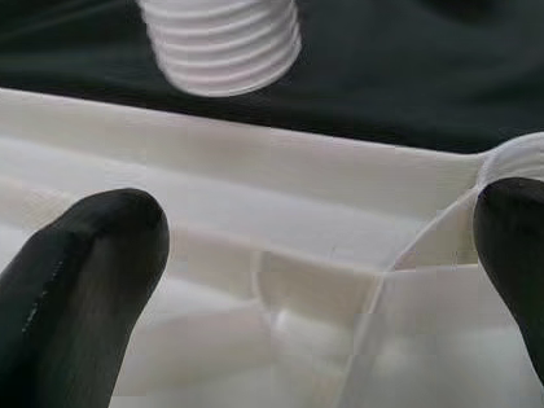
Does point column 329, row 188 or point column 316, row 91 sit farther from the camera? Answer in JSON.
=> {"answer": "point column 316, row 91"}
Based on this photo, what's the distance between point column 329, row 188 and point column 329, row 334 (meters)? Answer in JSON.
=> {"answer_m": 0.056}
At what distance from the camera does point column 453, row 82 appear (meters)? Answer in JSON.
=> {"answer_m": 0.229}
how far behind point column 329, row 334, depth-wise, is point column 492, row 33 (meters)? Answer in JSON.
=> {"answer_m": 0.113}
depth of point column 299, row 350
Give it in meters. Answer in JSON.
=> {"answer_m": 0.143}
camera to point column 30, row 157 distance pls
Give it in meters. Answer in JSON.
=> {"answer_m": 0.239}
